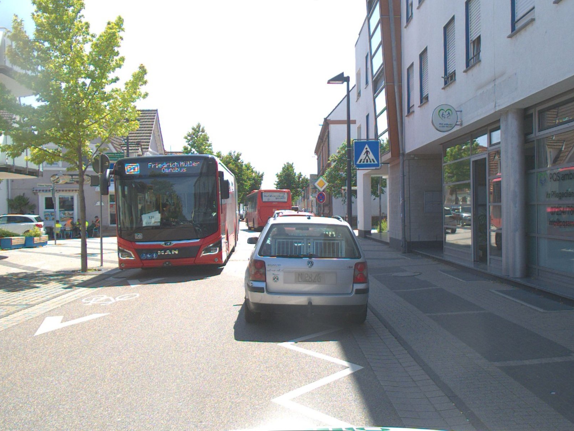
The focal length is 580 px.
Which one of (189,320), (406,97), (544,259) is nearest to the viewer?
(189,320)

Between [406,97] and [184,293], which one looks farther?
[406,97]

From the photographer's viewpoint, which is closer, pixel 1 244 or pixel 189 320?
pixel 189 320

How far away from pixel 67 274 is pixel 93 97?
465 cm

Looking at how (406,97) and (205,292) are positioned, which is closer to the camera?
(205,292)

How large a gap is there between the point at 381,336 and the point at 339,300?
27.5 inches

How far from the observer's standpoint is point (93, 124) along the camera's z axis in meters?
16.4

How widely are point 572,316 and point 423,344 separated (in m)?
2.45

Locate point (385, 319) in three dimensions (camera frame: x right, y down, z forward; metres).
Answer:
(1.41, 1.41, 8.19)

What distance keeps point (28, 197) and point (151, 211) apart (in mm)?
25057

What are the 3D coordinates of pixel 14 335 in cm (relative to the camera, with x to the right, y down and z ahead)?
(-355, 149, 774)

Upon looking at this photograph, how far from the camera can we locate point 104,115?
48.8 ft

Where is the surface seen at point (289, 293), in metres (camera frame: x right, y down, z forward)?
(0.03, 0.94, 7.32)

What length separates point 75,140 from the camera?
16.2 meters

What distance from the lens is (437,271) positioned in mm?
13581

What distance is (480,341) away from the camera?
662cm

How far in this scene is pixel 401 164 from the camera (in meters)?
19.3

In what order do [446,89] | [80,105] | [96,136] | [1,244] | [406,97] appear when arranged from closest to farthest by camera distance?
[446,89] < [96,136] < [80,105] < [406,97] < [1,244]

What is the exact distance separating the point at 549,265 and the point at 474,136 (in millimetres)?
5115

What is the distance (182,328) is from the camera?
7819 mm

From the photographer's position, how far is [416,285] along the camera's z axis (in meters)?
11.8

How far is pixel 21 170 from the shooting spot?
777 inches

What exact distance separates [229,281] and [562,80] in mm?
7761
